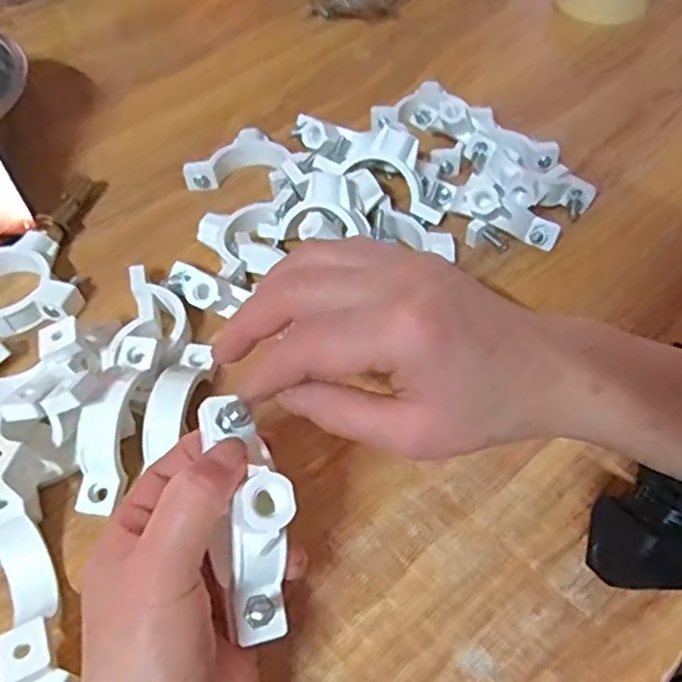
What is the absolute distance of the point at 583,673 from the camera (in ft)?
0.87

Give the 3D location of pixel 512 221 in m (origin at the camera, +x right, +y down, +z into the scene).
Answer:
(0.107, -0.074, 0.395)

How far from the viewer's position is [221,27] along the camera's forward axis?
57.5cm

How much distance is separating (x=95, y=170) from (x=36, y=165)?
48 mm

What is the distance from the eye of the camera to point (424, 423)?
218mm

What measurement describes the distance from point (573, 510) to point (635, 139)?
0.963 feet

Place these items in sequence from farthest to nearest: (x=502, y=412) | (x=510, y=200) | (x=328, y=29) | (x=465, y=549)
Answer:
(x=328, y=29) → (x=510, y=200) → (x=465, y=549) → (x=502, y=412)

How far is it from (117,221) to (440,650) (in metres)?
0.33

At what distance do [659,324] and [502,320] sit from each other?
0.21 meters

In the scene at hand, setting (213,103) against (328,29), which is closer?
(213,103)

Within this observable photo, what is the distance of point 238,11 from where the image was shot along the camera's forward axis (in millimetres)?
589

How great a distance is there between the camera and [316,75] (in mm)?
537

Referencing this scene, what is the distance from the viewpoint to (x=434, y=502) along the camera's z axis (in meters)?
0.31

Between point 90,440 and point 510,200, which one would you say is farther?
point 510,200

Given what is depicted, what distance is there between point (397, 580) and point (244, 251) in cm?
20.9

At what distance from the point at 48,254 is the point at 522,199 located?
293mm

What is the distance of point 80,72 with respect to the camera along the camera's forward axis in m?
0.55

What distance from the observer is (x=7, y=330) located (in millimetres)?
380

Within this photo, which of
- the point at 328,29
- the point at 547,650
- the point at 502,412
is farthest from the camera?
the point at 328,29

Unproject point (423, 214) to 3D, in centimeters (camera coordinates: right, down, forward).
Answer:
(5.3, -8.0, 41.1)

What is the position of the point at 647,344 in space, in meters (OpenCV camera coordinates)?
(0.126, 0.002, 0.259)

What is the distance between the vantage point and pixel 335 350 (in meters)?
0.22

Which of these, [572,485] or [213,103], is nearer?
[572,485]
